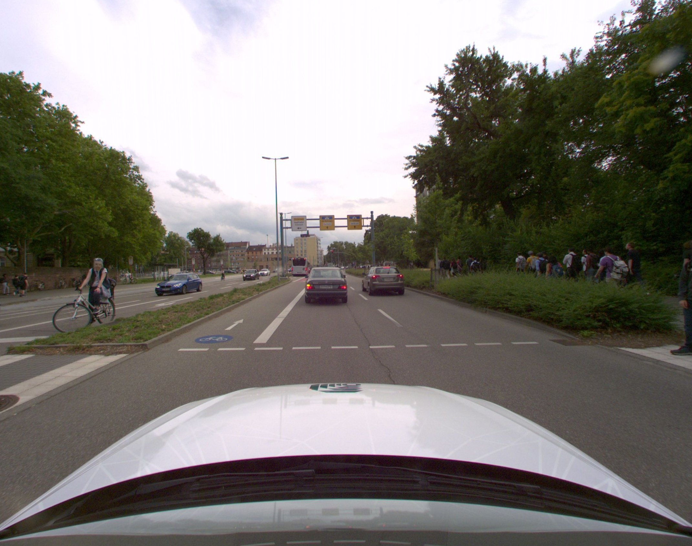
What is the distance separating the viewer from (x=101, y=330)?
6.74 metres

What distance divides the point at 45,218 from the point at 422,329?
3207 centimetres

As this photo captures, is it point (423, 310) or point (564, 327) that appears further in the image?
point (423, 310)

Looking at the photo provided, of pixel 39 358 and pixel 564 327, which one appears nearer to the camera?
pixel 39 358

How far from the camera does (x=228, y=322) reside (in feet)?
26.9

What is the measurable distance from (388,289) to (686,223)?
1119cm

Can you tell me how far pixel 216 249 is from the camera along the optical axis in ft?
234

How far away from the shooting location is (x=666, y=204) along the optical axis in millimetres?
14363

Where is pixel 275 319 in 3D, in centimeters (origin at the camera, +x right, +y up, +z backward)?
(-200, -128, -869)

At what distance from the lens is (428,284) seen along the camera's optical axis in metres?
16.7

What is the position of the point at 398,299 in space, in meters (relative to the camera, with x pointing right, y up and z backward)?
(2.18, -1.11, -13.37)

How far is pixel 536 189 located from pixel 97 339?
1170 inches

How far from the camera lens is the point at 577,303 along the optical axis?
6796 mm

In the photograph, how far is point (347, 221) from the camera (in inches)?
1436

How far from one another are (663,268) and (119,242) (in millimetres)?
46071

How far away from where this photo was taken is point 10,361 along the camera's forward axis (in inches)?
188

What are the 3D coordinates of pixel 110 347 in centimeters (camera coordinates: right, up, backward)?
(-426, -132, -548)

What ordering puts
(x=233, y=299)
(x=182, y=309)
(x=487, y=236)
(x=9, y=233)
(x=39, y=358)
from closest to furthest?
(x=39, y=358)
(x=182, y=309)
(x=233, y=299)
(x=487, y=236)
(x=9, y=233)

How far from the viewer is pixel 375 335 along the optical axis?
6777mm

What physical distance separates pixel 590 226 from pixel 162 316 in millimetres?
17620

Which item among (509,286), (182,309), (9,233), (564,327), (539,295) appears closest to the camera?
(564,327)

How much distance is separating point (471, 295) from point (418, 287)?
7115mm

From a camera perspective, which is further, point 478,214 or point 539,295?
point 478,214
